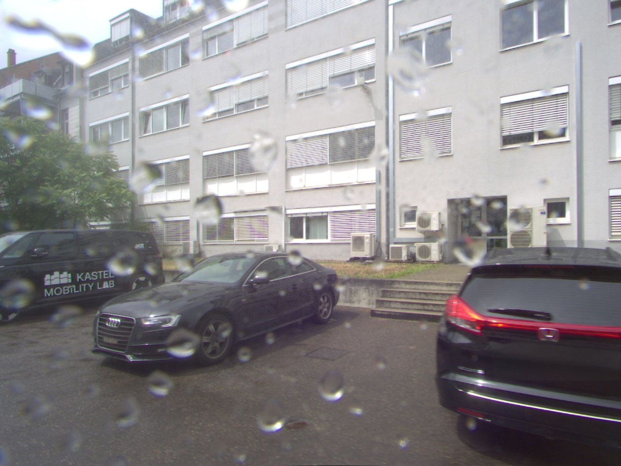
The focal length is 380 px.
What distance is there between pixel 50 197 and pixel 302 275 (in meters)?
16.2

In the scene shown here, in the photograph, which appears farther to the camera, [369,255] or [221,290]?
[369,255]

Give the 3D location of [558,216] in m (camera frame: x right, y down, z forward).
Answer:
(7.59, -0.50, 11.24)

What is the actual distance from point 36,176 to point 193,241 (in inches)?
300

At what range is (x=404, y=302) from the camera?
7533 mm

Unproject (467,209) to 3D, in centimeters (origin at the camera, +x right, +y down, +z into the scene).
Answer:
(689, -97, 1629)

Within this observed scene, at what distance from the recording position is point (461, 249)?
559 inches

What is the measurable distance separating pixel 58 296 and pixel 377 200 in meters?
10.2

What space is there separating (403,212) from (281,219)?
5.57 meters

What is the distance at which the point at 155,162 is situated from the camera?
21.9m

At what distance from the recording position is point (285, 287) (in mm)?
6278

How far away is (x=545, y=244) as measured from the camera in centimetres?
1108

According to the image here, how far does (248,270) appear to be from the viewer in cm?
588

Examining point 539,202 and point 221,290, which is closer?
point 221,290

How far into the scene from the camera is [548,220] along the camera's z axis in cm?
1117

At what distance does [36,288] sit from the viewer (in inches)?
332

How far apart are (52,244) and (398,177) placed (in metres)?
10.8

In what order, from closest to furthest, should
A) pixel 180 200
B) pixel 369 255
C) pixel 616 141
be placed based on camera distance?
1. pixel 616 141
2. pixel 369 255
3. pixel 180 200

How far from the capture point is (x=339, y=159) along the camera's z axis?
15.5m

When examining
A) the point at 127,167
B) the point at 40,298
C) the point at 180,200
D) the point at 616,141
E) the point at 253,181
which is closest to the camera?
the point at 40,298

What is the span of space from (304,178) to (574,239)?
33.2 ft

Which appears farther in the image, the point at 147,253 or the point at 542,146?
the point at 542,146

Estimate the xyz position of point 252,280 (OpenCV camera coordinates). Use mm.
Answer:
(-845, 668, 5634)
